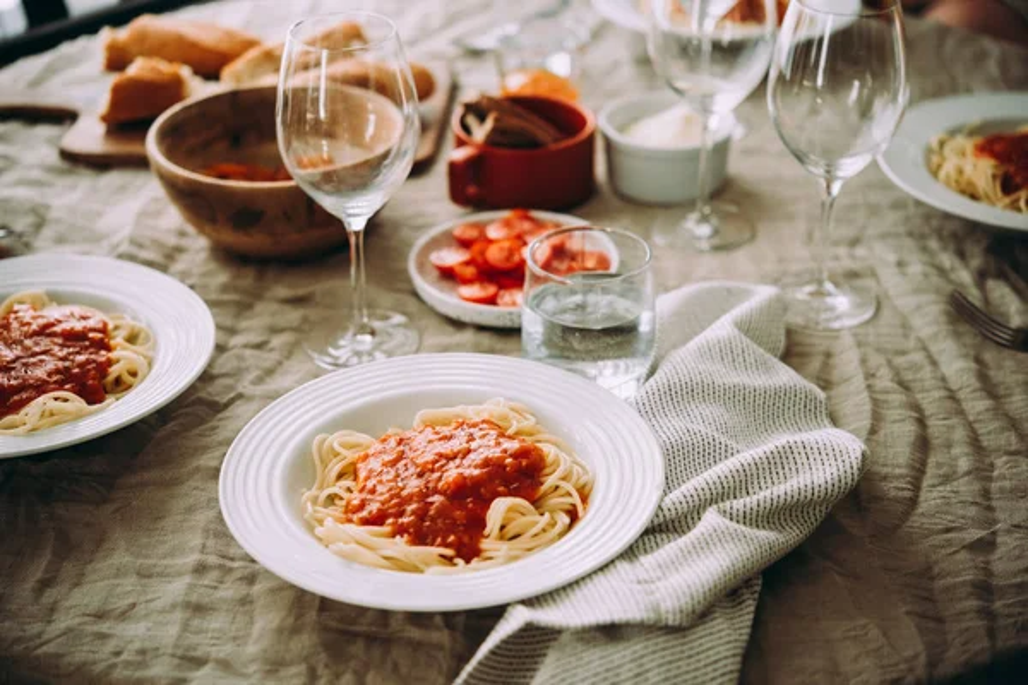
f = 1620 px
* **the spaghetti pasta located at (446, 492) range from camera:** 36in
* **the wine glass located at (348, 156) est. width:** 3in
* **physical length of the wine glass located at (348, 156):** 9in
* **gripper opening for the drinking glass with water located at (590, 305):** 3in
